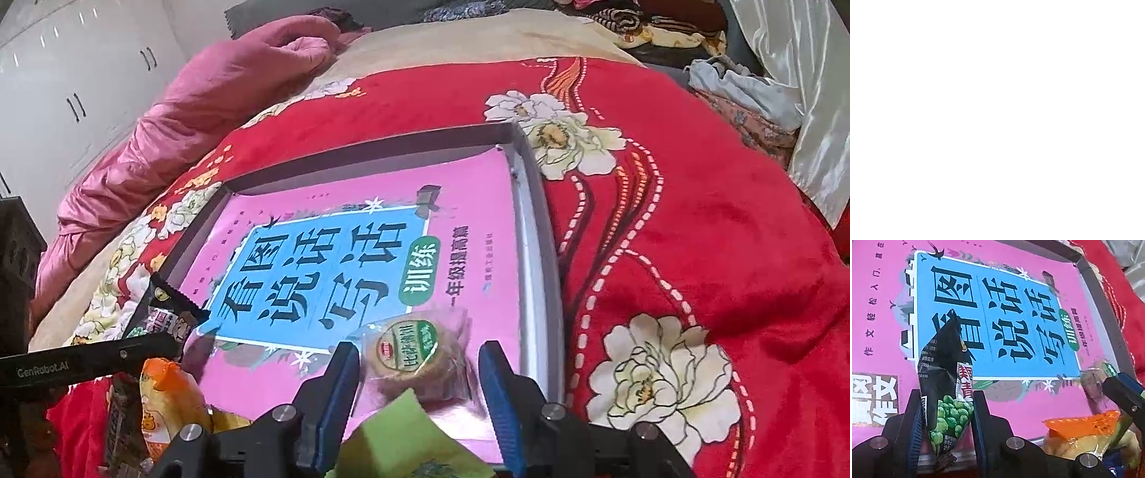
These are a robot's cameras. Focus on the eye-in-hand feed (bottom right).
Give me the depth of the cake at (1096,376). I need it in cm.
22.0
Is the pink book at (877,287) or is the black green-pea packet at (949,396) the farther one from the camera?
pink book
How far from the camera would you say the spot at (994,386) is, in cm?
17.3
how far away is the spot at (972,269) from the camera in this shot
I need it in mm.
211
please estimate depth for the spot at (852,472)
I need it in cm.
5.7
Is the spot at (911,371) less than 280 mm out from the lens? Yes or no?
Yes
